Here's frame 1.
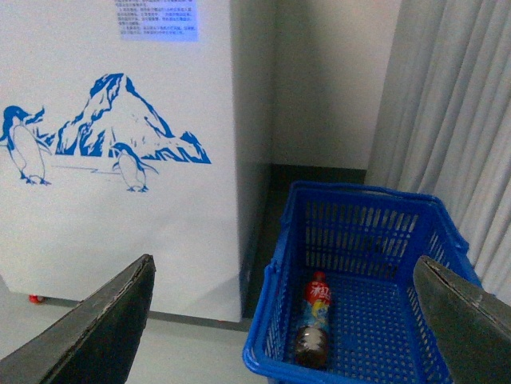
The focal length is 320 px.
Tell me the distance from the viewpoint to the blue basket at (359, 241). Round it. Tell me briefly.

I'd estimate 30 inches.

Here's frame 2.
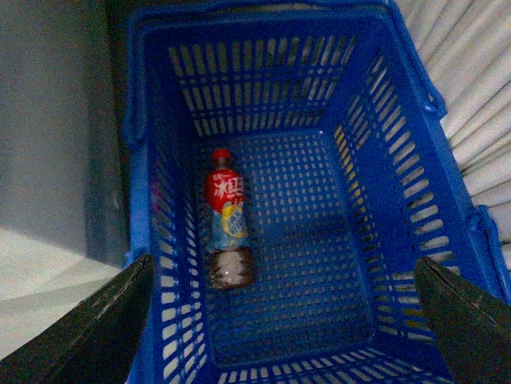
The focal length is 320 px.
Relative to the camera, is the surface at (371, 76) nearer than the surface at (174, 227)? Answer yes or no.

no

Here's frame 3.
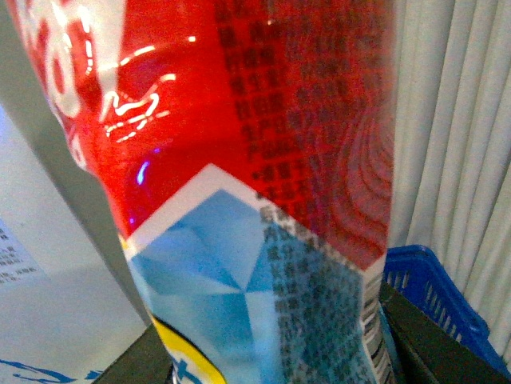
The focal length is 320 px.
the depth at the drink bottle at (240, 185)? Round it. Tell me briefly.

Depth: 2 inches.

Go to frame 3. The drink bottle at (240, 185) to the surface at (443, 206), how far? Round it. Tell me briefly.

Straight line: 20 inches.

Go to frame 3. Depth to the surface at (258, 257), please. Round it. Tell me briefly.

I'd say 2 inches.

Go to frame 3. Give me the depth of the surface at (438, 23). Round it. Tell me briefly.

I'd say 15 inches.

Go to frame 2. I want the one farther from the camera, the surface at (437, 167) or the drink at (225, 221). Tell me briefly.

The more distant is the drink at (225, 221).

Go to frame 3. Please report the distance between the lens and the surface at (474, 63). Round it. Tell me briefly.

14 inches or so.

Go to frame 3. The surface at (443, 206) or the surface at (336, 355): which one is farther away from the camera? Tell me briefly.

Probably the surface at (443, 206).

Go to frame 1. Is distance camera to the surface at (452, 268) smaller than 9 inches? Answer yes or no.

no

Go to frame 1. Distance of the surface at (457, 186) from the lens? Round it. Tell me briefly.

I'd estimate 23 inches.

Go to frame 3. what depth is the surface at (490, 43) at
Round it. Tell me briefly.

Looks like 14 inches.

